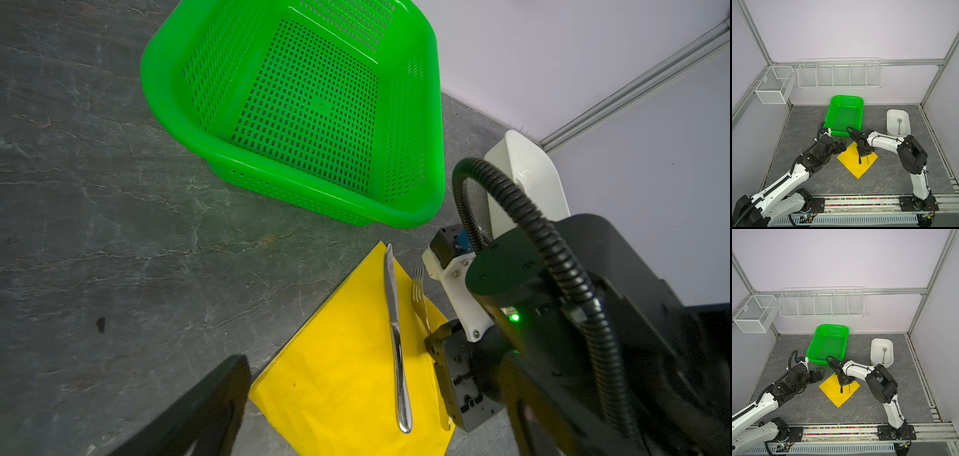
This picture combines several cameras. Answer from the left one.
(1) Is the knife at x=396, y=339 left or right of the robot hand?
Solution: Pretty sure it's right.
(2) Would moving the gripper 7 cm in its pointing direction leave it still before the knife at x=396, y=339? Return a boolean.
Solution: true
